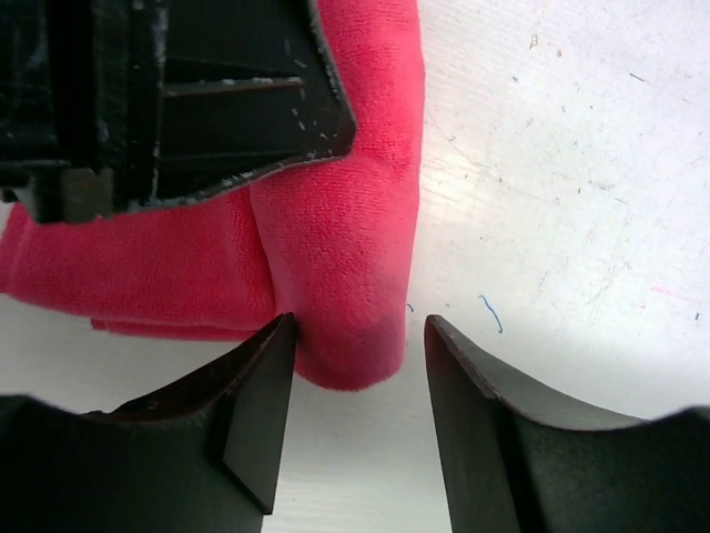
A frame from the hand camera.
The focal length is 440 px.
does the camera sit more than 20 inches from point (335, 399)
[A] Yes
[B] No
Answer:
B
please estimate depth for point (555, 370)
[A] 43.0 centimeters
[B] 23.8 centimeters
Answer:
B
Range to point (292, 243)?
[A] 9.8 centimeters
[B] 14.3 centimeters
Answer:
B
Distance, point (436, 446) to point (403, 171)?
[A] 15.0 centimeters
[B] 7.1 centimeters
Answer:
A
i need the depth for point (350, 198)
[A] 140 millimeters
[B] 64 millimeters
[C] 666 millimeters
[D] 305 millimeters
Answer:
A
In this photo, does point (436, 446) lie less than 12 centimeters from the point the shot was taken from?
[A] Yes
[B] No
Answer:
B
